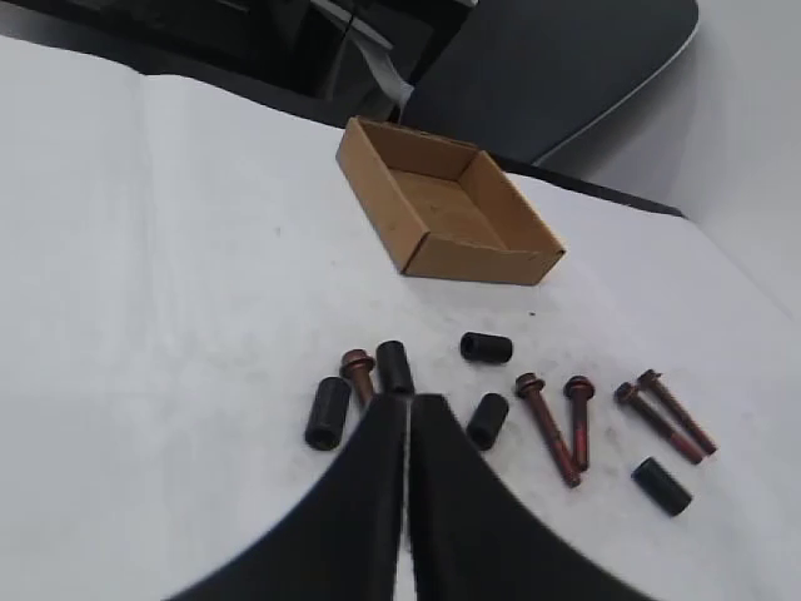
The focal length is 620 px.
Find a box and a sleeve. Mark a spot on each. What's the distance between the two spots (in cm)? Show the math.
Box: at (482, 263), depth: about 46.9 cm
Sleeve: at (396, 368), depth: about 34.3 cm
Difference across the image: about 8.9 cm
Depth difference = 46.9 - 34.3 = 12.6 cm
Total distance = sqrt(difference across the image^2 + depth difference^2) = sqrt(8.9^2 + 12.6^2) = 15.4 cm
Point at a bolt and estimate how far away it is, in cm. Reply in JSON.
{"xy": [358, 372], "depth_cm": 33.2}
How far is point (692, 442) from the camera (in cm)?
46.0
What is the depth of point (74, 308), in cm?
28.8
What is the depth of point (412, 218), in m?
0.433
